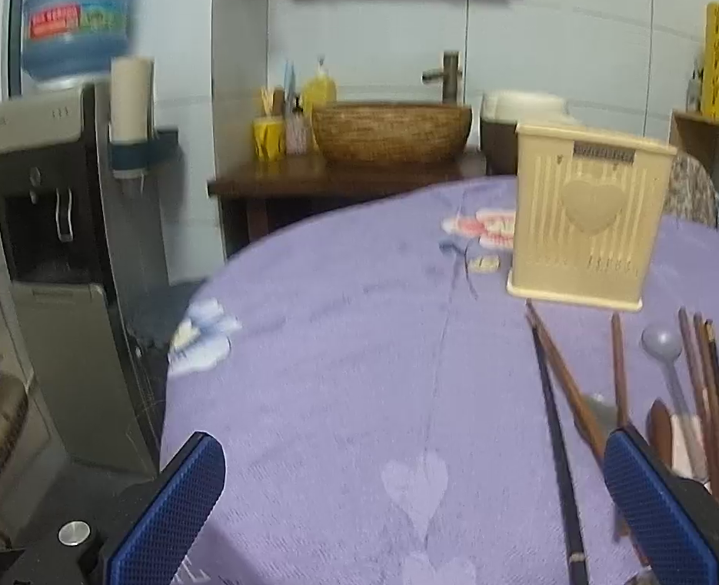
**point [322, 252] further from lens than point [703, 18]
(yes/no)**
no

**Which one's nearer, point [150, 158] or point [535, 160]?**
point [535, 160]

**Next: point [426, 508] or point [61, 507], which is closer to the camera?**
point [426, 508]

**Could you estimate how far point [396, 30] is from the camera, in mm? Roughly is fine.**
1222 millimetres

